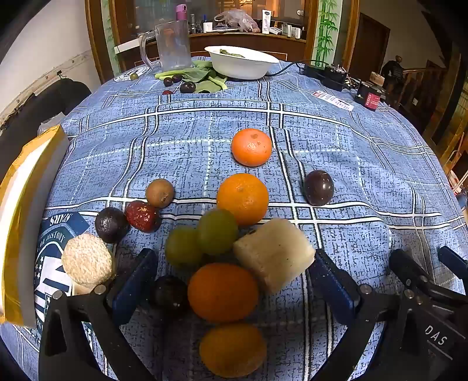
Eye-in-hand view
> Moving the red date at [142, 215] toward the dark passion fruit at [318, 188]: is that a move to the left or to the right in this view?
Right.
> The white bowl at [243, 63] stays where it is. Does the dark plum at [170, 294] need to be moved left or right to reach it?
Right.
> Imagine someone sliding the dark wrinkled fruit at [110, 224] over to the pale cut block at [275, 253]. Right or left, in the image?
Right.
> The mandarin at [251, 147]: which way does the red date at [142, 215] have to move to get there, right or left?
Right.
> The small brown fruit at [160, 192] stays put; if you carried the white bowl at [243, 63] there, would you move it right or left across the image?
Left.
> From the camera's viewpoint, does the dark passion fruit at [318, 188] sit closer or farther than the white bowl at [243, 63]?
Closer.
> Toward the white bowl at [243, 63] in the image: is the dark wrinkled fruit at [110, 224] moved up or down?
Up.
